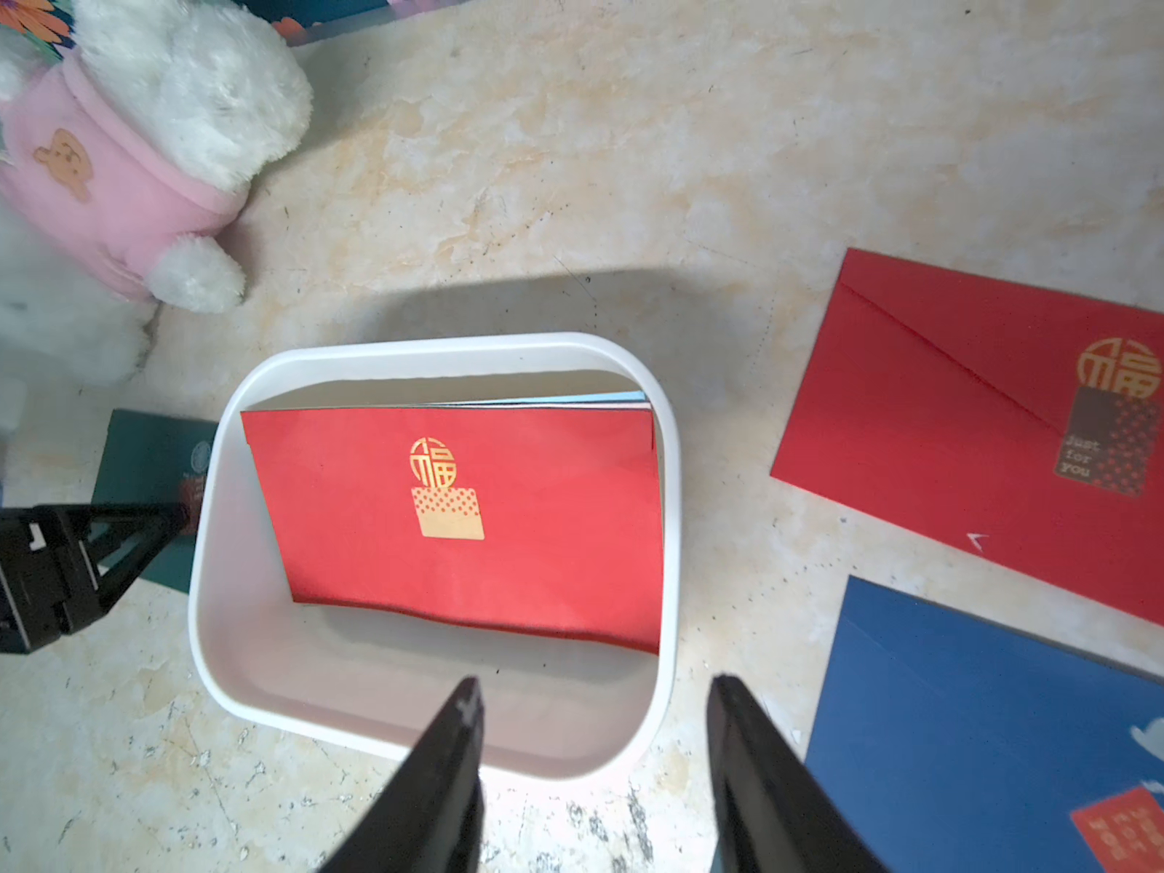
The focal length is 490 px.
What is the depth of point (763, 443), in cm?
23.5
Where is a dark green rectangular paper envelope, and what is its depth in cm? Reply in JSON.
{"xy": [157, 449], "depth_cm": 37.4}
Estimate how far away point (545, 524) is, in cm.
22.3
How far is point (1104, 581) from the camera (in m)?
0.187
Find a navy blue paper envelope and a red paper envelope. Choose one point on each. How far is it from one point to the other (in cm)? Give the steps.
Navy blue paper envelope: pixel (977, 732), depth ≈ 19.2 cm
Red paper envelope: pixel (1039, 425), depth ≈ 20.2 cm
Offset in the image plane ≈ 11.8 cm
Depth offset = 20.2 − 19.2 = 1.0 cm
Total distance = √(offset in the image plane² + depth offset²) = √(11.8² + 1.0²) = 11.8 cm
